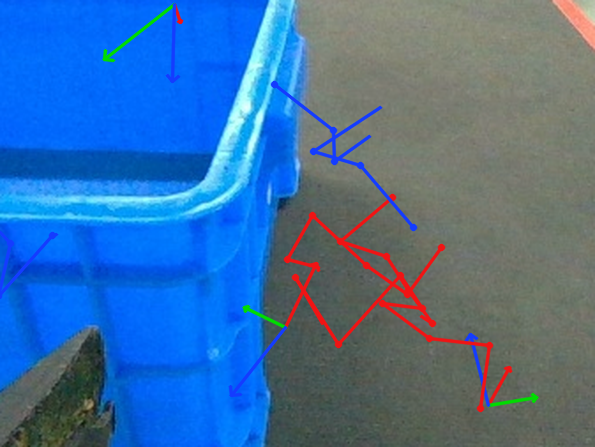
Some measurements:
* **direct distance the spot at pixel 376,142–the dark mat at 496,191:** 12.6 cm
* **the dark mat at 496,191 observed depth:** 55.8 cm
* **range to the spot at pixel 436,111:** 69.4 cm
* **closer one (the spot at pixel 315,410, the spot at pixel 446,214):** the spot at pixel 315,410
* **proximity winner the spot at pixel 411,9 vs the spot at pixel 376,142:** the spot at pixel 376,142
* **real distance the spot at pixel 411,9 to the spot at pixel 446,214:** 52.2 cm
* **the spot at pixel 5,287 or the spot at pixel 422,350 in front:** the spot at pixel 5,287
